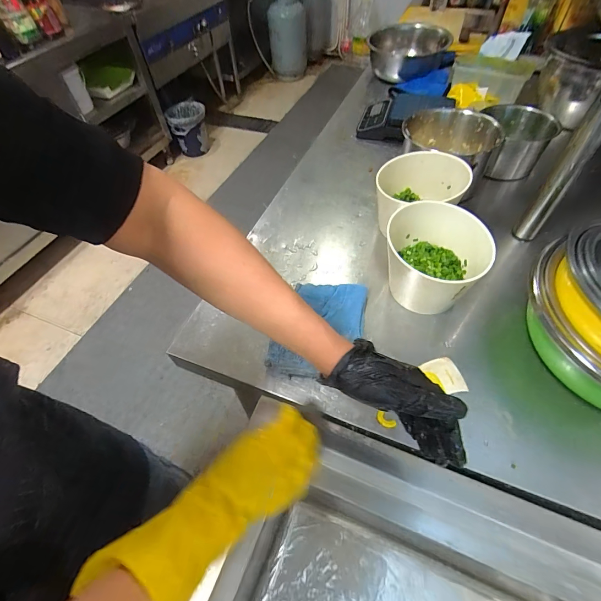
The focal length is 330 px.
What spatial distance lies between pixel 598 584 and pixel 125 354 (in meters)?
1.477

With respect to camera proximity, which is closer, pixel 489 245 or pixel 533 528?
pixel 533 528

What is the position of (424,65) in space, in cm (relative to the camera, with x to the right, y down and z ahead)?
(34.6, -65.7, 91.7)

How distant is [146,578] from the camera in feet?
0.813

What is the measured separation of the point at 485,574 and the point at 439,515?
0.784 ft

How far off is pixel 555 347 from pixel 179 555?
475 mm

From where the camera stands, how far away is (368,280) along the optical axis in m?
0.551

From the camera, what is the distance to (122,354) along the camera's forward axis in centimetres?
137.7

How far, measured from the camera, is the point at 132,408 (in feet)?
4.121

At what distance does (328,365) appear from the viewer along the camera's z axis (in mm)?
301

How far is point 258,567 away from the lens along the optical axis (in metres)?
0.512

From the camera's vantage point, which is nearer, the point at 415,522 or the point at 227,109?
the point at 415,522

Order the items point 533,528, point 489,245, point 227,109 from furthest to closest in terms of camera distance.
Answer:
1. point 227,109
2. point 489,245
3. point 533,528

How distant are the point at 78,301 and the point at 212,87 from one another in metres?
1.704

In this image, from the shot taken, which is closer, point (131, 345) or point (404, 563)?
point (404, 563)

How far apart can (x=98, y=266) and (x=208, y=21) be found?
4.985 feet

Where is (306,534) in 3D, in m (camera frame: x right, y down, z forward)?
(0.009, 0.382, 0.535)

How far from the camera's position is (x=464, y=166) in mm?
536

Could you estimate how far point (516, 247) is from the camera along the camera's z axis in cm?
58.3

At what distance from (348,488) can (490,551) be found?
6.09 inches

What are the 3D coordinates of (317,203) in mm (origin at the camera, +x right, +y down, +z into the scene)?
(36, -199, 675)

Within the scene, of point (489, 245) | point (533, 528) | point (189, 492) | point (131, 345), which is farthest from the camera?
point (131, 345)

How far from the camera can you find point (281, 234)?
62.3cm
